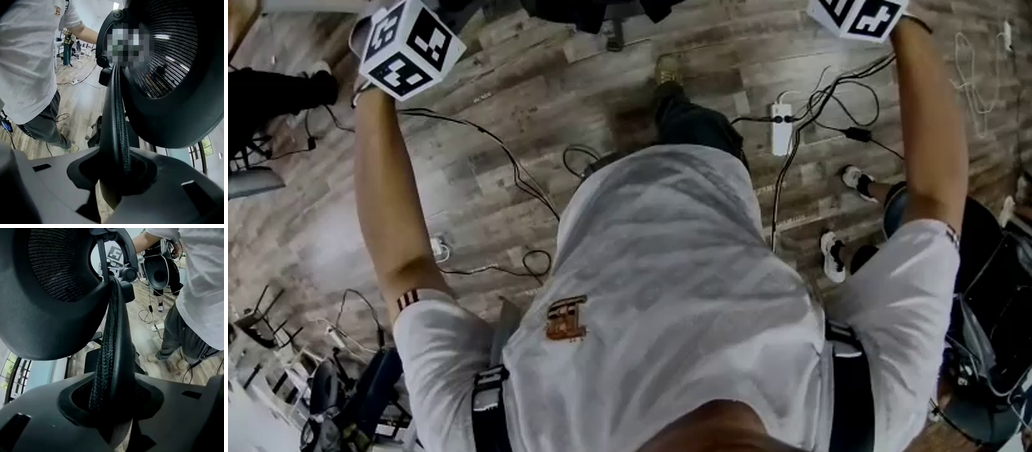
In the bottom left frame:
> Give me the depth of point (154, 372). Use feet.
3 ft.
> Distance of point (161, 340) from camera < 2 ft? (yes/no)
No.
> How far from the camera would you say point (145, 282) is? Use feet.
8 ft.
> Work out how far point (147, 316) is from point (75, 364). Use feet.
7 ft.
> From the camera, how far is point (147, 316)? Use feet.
5 ft.
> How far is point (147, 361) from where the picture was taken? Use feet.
3 ft.
